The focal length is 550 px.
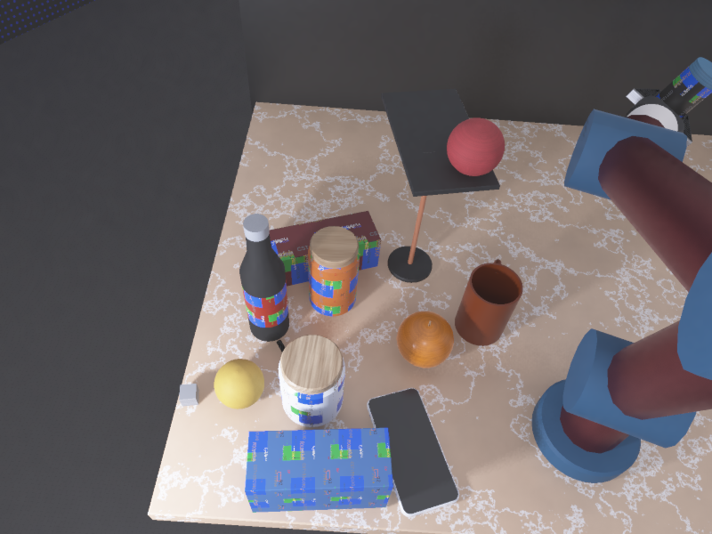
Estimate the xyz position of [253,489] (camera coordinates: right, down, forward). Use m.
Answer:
(-0.113, 0.245, 0.611)

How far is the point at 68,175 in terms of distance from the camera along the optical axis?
2197mm

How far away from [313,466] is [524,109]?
0.865 metres

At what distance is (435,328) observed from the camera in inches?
30.26

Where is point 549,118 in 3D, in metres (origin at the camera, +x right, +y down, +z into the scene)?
(0.410, -0.314, 1.173)

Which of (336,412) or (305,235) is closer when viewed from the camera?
(336,412)

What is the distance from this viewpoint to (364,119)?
1.159m

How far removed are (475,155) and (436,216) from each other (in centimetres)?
38.0

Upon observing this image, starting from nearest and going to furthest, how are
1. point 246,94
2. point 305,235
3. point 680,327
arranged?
point 680,327, point 305,235, point 246,94

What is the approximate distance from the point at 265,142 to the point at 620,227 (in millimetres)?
689

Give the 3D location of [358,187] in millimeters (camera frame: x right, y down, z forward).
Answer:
(4, -149, 1036)

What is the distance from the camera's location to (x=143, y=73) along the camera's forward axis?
263.4 centimetres

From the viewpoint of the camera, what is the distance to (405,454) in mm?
727

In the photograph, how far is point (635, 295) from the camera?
91.5cm

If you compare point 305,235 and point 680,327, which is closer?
point 680,327

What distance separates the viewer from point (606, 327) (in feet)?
2.866

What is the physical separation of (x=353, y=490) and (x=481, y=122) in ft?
1.447

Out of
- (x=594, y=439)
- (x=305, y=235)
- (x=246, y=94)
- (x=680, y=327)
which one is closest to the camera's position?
(x=680, y=327)

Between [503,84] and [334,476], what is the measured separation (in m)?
0.840

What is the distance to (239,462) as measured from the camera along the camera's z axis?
2.355 feet

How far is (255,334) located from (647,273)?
26.11 inches

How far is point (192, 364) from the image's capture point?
2.620 feet
